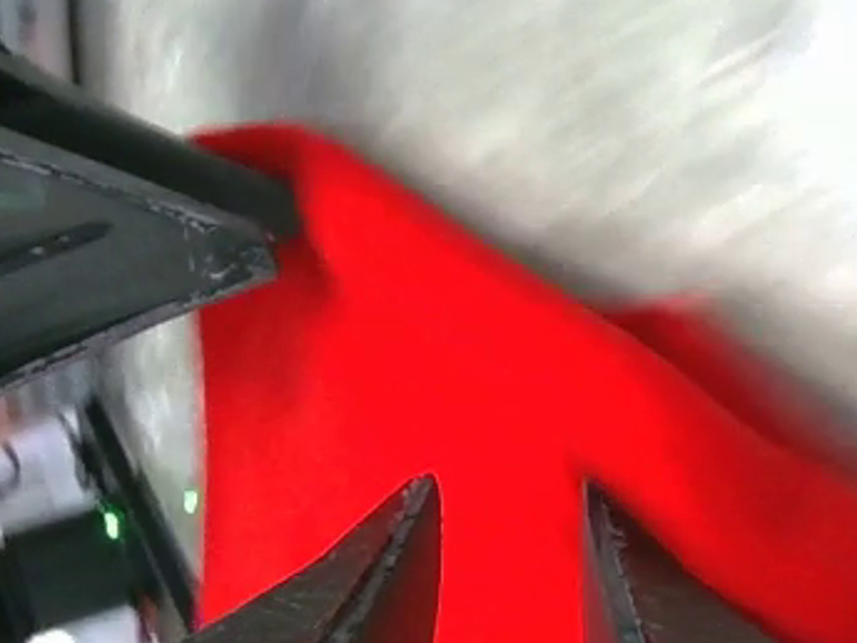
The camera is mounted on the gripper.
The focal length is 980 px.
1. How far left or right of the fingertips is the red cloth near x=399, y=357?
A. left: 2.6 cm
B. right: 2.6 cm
A.
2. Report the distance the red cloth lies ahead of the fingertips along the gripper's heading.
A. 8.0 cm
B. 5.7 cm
B.
